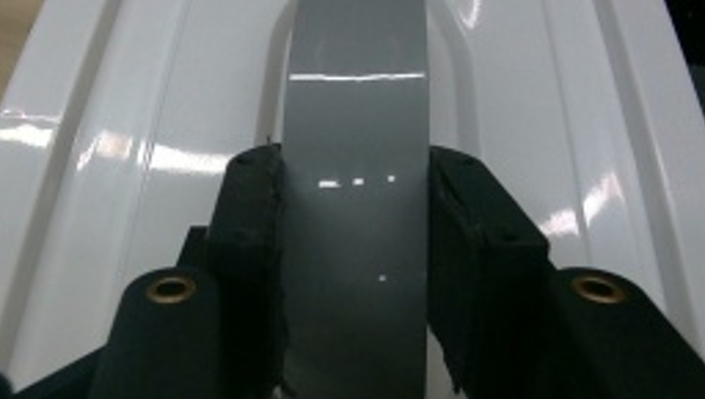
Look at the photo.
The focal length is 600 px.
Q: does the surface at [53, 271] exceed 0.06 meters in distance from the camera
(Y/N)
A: Y.
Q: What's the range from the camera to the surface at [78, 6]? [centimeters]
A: The depth is 13.5 centimeters.
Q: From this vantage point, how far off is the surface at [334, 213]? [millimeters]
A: About 90 millimeters from the camera.
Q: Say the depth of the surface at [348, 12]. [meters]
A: 0.100 meters or so.
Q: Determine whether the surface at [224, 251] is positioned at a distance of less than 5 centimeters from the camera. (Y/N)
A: N.
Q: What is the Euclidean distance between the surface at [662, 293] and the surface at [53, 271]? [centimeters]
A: It comes to 11.3 centimeters.
